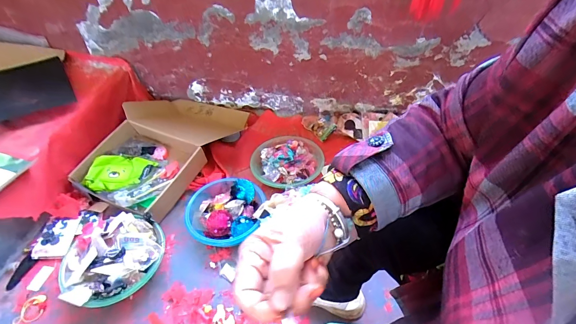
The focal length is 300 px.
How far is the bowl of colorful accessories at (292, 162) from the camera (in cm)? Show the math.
Edge pixels: (249, 162), (325, 162)
Real size ≈ 25.1 cm
Size in pixels = 325 - 249 = 76 px
Distance = focal length · real size / size in pixels = 300 · 25.1 / 76 = 99.1 cm
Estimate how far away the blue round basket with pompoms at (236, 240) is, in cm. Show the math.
Edge pixels: (187, 202), (264, 202)
Real size ≈ 21.9 cm
Size in pixels = 264 - 187 = 77 px
Distance = focal length · real size / size in pixels = 300 · 21.9 / 77 = 85.3 cm
